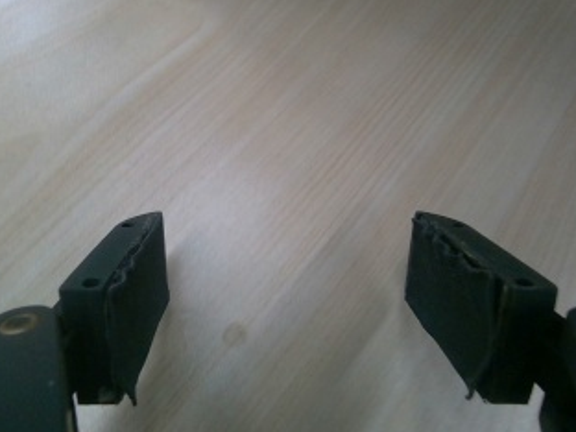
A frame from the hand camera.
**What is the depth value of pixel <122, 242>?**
About 0.077 meters.

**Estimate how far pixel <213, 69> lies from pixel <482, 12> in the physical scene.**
About 0.118 meters.

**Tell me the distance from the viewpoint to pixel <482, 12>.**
About 0.176 meters.

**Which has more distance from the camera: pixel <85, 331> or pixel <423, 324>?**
Pixel <423, 324>.

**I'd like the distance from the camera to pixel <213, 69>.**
About 0.141 meters.

